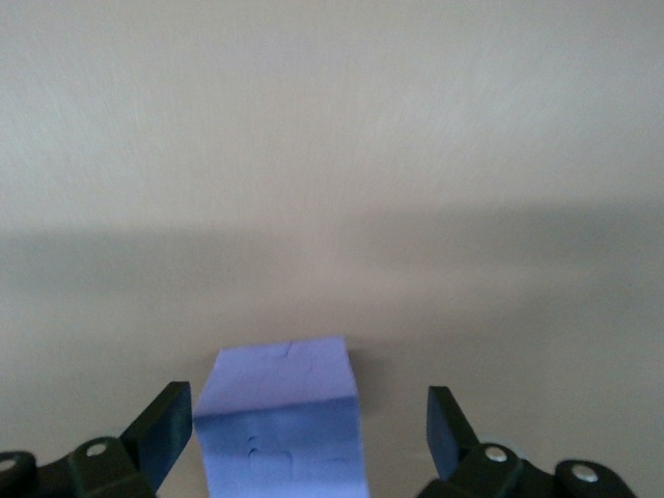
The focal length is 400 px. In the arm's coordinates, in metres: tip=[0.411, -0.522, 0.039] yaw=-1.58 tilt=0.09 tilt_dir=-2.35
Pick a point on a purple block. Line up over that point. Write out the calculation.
Purple block: pixel (277, 410)
Going straight down, the gripper lands at: (310, 405)
Offset right in the image ≈ -0.011 m
Offset up in the image ≈ 0.009 m
Image right, in the arm's axes = (cos(yaw), sin(yaw)) = (cos(-1.58), sin(-1.58)) = (-0.009, -1.000)
Image up, in the arm's axes = (-sin(yaw), cos(yaw)) = (1.000, -0.009)
Move = offset right × image right + offset up × image up = -0.011 × (-0.009, -1.000) + 0.009 × (1.000, -0.009) = (0.009, 0.011) m
Target = tip + move = (0.411, -0.522) + (0.009, 0.011) = (0.420, -0.511) m
Distance to move = √(0.009² + 0.011²) = 0.014 m
Lined up before moving (within 0.02 m)? 0.014 < 0.02, so yes
